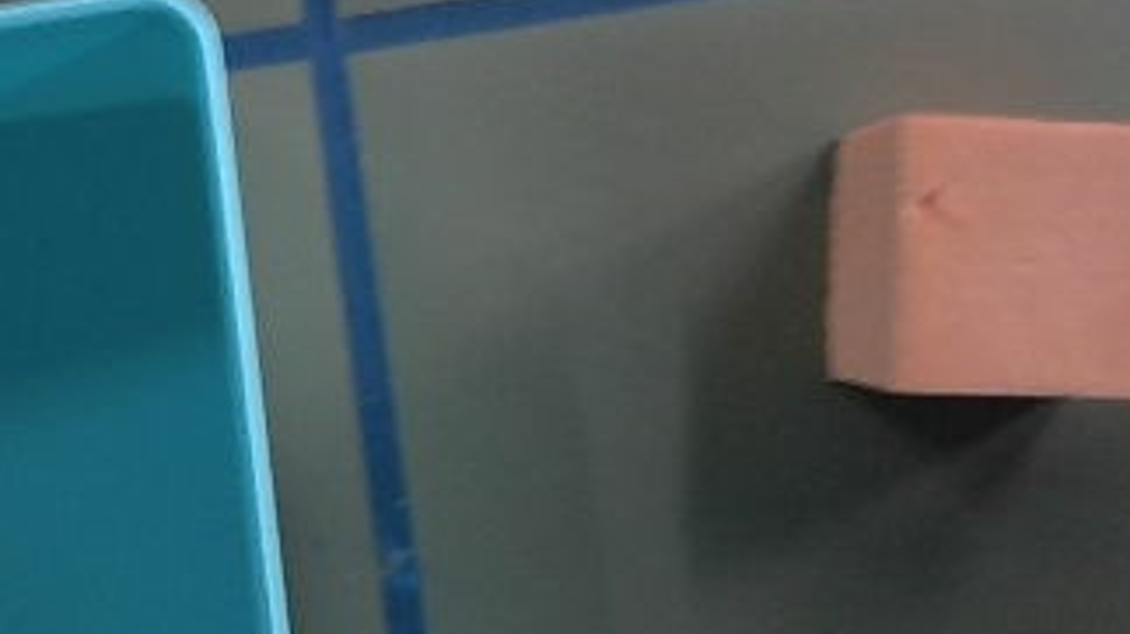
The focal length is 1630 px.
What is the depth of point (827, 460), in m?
0.419
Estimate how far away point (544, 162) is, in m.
0.429
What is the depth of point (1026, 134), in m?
0.365
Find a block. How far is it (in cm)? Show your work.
Position in the image: (1009, 250)
Endpoints: (1006, 393), (1014, 120)
Size in the image = √((1014 − 1006)² + (393 − 120)²) = 273 px
Real size ≈ 6.1 cm
Distance = focal length × real size / size in the image = 1630 × 6.1 / 273 = 36.4 cm
